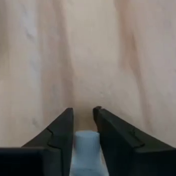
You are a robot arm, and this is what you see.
(1) Am I, at my fingertips, closer than 1 centimeter to the small white tube seen at (87,150)? (yes/no)
Solution: No
